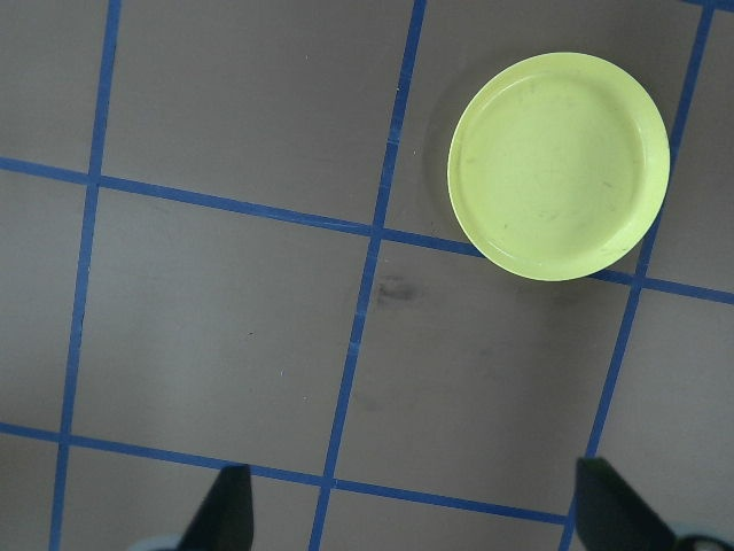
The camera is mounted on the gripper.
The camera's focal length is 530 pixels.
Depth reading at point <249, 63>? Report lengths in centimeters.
~43.6 cm.
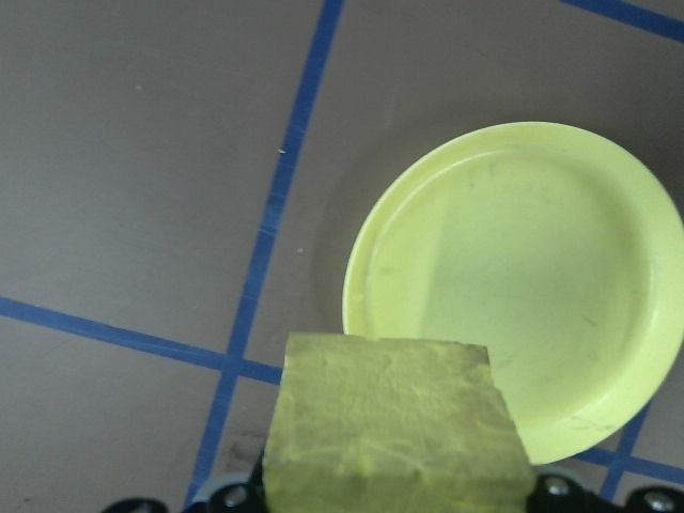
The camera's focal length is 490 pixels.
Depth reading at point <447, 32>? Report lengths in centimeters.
~25.6 cm.
